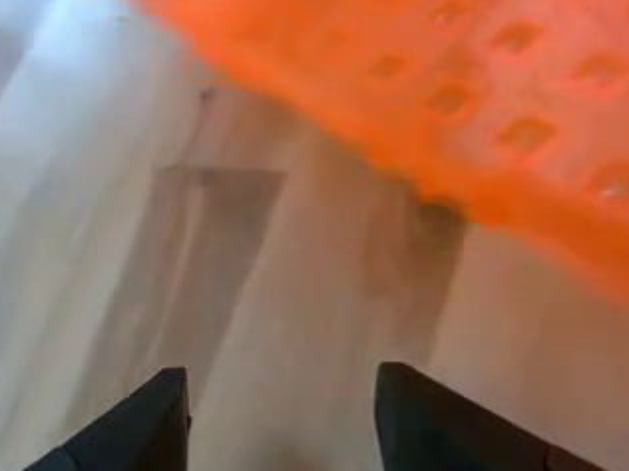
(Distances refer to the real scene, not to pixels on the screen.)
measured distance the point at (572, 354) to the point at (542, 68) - 55 millimetres
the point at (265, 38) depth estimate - 161 millimetres
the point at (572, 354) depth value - 103 millimetres
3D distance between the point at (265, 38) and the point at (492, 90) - 59 millimetres
